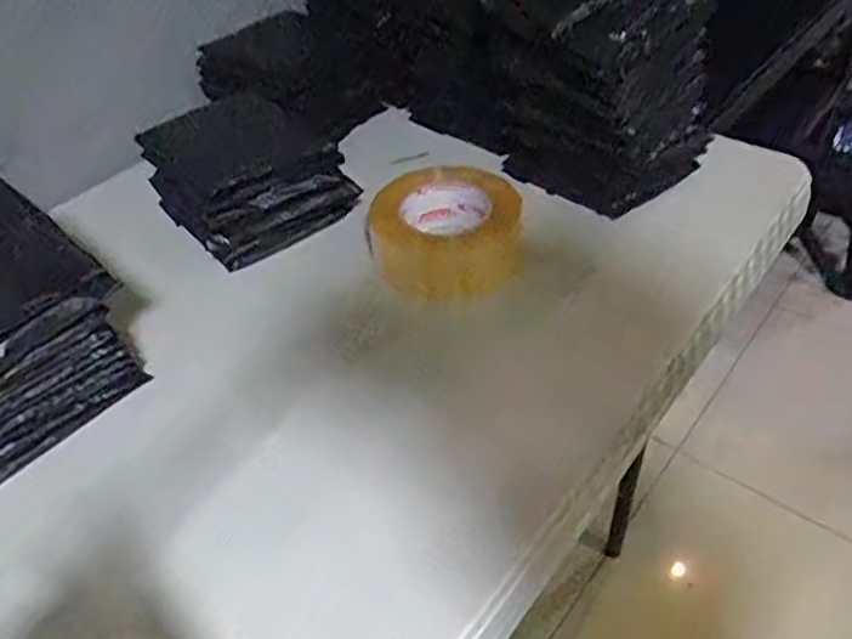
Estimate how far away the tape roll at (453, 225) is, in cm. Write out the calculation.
Edges: (366, 233), (521, 233)
Real size ≈ 13.9 cm
Size in pixels = 521 - 366 = 155 px
Focal length ≈ 730 px
Distance = focal length * real size / size in pixels = 730 * 13.9 / 155 = 65.5 cm
